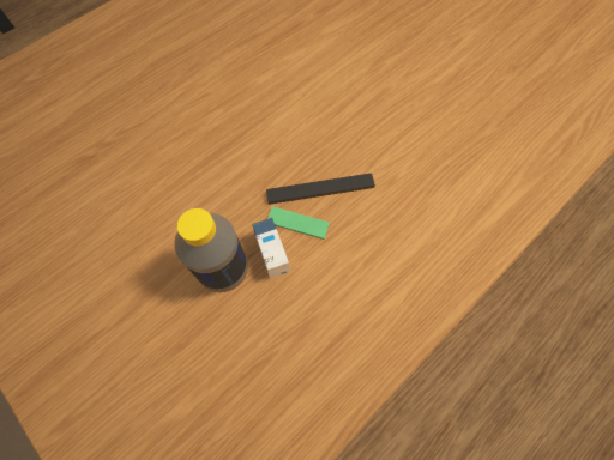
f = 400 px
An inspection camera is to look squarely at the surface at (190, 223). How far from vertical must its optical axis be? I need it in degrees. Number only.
0
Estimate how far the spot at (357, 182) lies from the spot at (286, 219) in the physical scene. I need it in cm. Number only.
10
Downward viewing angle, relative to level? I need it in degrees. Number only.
66
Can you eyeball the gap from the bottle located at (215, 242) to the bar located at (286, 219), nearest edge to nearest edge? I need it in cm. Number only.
4
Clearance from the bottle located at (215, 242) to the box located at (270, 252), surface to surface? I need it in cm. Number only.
2
